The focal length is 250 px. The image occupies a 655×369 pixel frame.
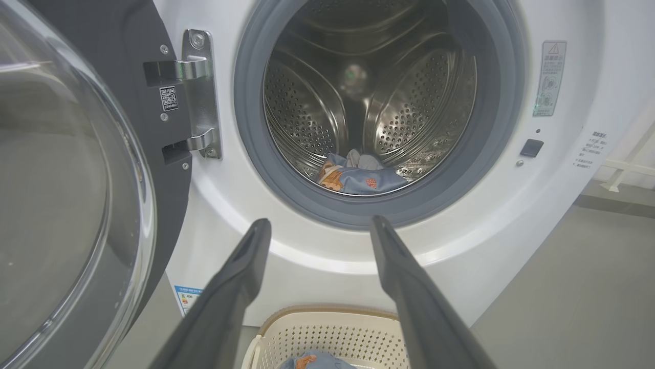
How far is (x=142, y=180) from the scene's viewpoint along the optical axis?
0.137 m

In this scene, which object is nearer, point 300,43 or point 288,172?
point 288,172

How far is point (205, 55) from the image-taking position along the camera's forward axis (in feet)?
0.856

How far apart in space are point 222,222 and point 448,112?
1.869ft

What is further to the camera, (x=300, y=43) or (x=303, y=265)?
(x=300, y=43)

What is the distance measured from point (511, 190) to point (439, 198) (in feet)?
0.322

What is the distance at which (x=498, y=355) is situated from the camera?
1.703ft

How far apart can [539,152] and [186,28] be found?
0.435m

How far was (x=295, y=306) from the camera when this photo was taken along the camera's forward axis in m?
0.428

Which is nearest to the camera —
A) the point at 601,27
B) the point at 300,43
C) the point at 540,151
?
the point at 601,27

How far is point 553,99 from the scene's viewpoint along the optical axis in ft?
0.926

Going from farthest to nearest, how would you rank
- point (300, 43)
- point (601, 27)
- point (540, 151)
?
point (300, 43), point (540, 151), point (601, 27)

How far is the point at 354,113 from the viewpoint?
653mm

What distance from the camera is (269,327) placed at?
404mm

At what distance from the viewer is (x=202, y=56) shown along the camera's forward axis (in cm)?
26.1

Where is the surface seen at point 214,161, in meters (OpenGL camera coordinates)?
(-0.144, 0.018, -0.325)

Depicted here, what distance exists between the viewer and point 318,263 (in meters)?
0.406

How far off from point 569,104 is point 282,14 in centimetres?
33.5

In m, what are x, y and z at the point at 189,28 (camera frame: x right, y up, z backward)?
(-0.138, 0.147, -0.249)

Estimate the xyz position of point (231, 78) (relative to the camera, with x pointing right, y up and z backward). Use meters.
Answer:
(-0.104, 0.106, -0.276)

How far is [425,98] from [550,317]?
0.652 m

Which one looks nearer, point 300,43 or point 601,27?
point 601,27

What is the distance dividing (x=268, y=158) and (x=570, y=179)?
39.0 centimetres
